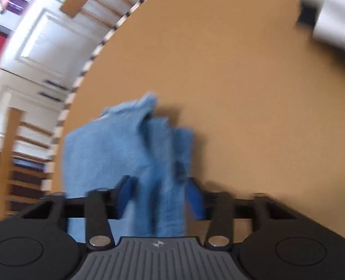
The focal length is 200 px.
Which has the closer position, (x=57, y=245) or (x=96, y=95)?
(x=57, y=245)

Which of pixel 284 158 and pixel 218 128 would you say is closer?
pixel 284 158

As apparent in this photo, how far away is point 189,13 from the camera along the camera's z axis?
0.241 meters

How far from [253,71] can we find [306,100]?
0.179 feet

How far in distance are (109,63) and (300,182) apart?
34.6 centimetres

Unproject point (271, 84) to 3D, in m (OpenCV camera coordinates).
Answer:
(0.083, -0.046, 0.149)

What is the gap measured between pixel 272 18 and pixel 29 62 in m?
1.068

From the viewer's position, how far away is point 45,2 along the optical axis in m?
0.685

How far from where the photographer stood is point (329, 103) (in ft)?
0.395

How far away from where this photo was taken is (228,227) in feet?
0.214

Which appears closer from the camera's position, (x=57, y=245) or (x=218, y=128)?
(x=57, y=245)

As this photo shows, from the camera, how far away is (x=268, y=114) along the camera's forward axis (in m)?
0.146

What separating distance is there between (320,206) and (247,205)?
0.074 metres

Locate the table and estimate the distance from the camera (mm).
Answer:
[247,93], 160 mm

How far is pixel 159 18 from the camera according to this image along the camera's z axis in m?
0.282

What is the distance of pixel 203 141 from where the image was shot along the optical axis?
0.175m

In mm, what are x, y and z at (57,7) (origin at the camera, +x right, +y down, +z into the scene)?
(-576, -682, 740)

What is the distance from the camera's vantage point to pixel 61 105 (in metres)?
0.994
